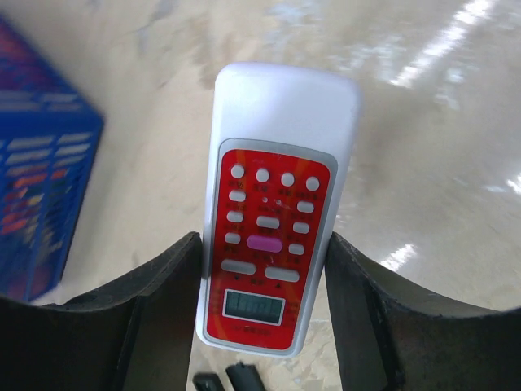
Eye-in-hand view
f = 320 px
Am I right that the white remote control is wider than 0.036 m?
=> Yes.
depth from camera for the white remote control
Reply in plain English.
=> The estimated depth of the white remote control from the camera is 0.112 m.
